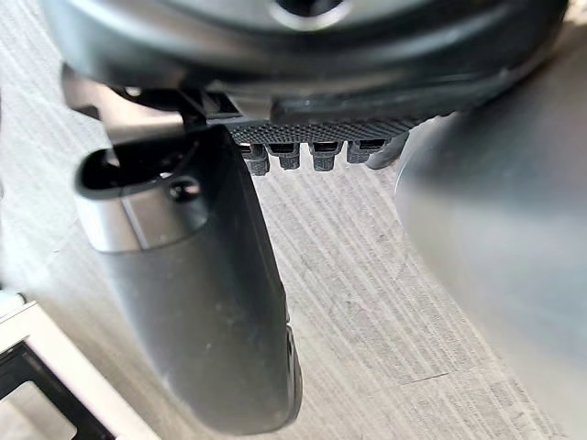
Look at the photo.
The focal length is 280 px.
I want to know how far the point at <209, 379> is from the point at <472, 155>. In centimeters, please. 9.1 cm.
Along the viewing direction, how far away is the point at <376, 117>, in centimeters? 6.5 cm.
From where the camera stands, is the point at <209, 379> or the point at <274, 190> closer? The point at <209, 379>.
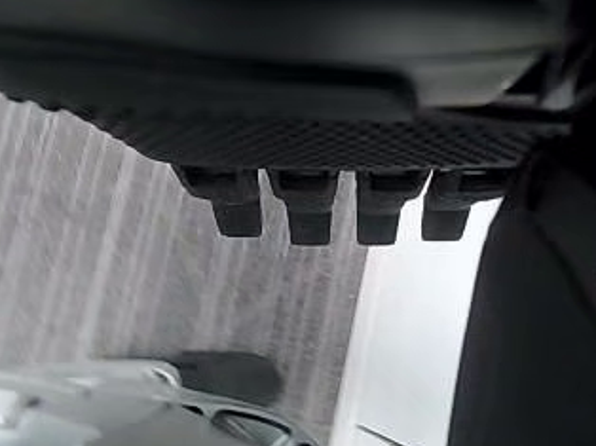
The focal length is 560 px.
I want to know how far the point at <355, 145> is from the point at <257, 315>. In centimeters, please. 55.7 cm.
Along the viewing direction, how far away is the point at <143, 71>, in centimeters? 5.9 cm.
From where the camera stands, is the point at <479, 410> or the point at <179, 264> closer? The point at <479, 410>.
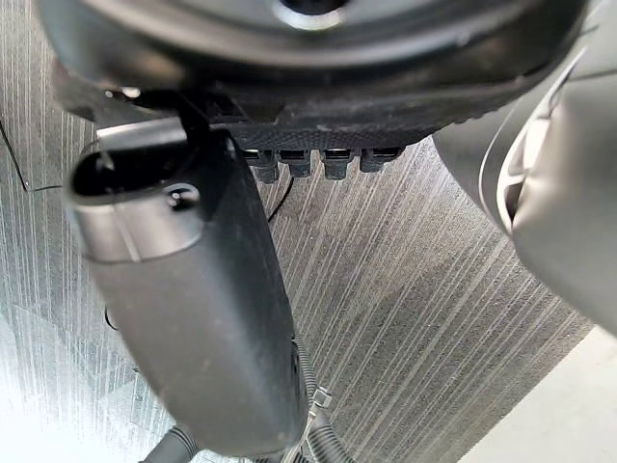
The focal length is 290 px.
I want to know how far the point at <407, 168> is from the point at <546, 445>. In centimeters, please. 65.3 cm.
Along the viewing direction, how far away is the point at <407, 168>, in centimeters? 61.4 cm.
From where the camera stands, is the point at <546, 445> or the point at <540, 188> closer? The point at <540, 188>.
